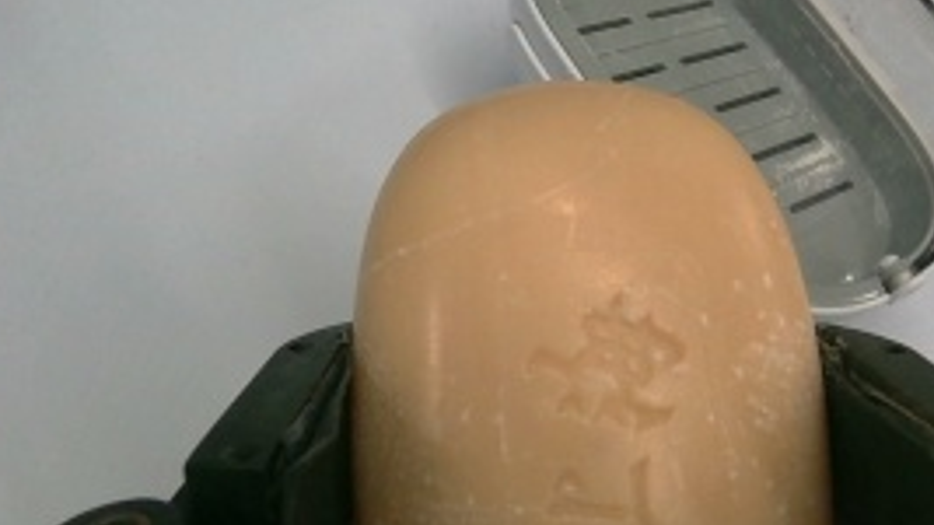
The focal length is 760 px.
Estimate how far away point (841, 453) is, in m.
0.09
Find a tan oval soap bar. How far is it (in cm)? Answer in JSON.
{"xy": [589, 425], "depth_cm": 7.4}
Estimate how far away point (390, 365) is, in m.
0.08
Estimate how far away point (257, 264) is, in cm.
20.6
